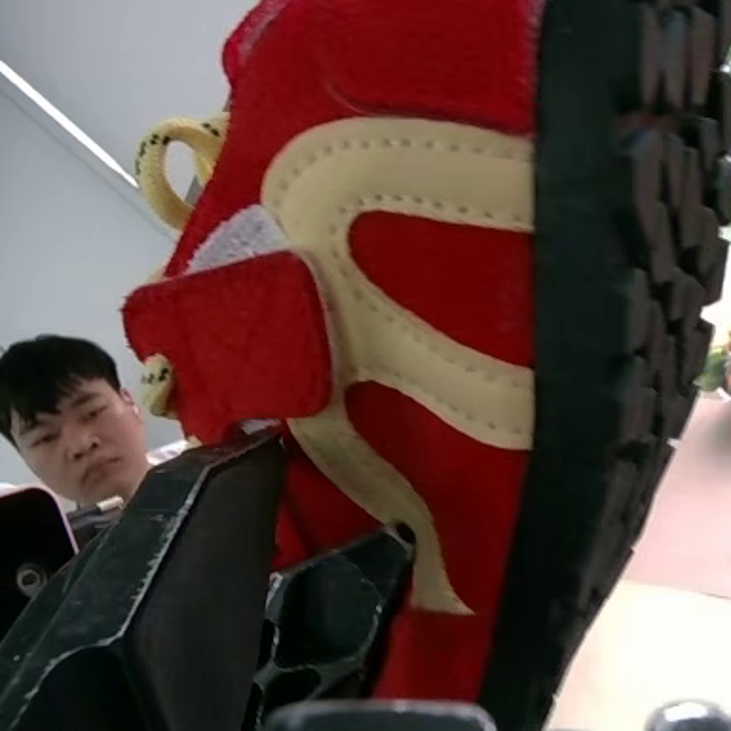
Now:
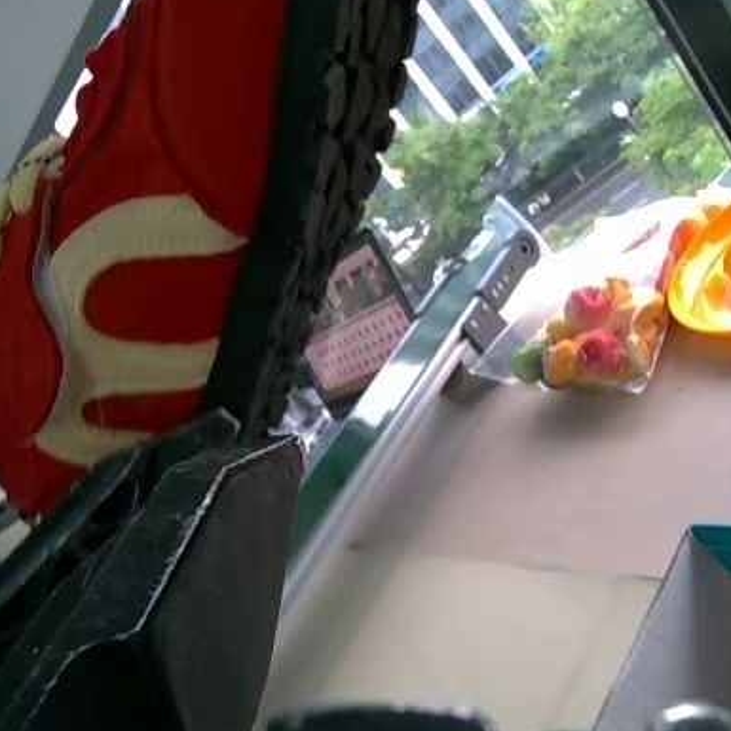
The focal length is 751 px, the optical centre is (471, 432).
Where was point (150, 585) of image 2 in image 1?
on the gripper
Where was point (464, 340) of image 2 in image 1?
hidden
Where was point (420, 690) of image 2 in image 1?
[601, 723]
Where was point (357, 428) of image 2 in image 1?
hidden
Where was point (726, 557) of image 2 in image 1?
out of view
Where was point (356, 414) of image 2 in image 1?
hidden
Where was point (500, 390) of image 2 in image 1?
hidden
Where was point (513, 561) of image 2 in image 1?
[700, 587]
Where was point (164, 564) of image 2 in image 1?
on the gripper
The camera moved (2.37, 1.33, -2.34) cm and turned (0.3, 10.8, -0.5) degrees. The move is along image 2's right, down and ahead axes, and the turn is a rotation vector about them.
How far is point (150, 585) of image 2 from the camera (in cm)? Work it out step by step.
Same point in image 1: it moves with the camera, so can't triangulate
Estimated depth ≈ 6.1 cm
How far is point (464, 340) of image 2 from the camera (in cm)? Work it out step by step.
Same point in image 1: hidden, so can't triangulate
Estimated depth ≈ 69.6 cm
